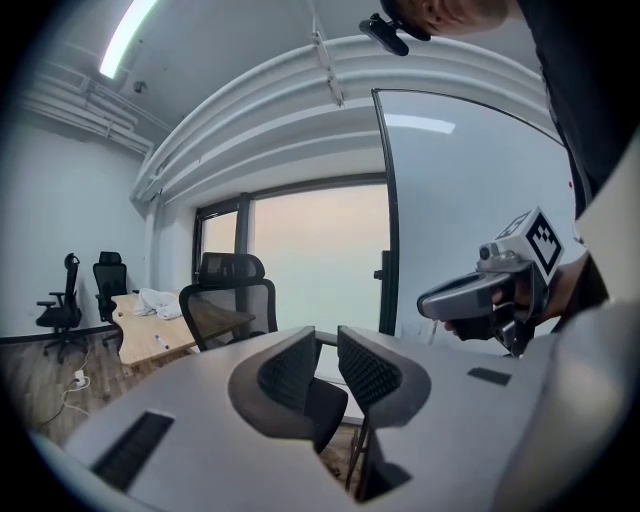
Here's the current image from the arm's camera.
Input: Taking 60 centimeters as the threshold, is the point at <437, 210> beyond it from the camera? Write 1 for yes and 0 for no.
Output: 0
Input: Taking 80 centimeters as the threshold, is the point at <401, 187> beyond it from the camera? Write 1 for yes and 0 for no.
Output: 0
Input: Taking 69 centimeters as the threshold, is the point at <218, 246> beyond it from the camera? Write 1 for yes and 0 for no.
Output: 1
Input: Taking 70 centimeters as the threshold, is the point at <322, 308> beyond it from the camera? Write 1 for yes and 0 for no.
Output: 1
Input: Taking 90 centimeters as the threshold, is the point at <190, 215> beyond it from the camera? Write 1 for yes and 0 for no.
Output: 1
Input: Taking 110 centimeters as the threshold, is the point at <270, 235> beyond it from the camera? Write 1 for yes and 0 for no.
Output: 1
Input: What's the camera depth reading for the point at <448, 244> (centimetres)? Tell me briefly.
Output: I'd say 30.4 centimeters.
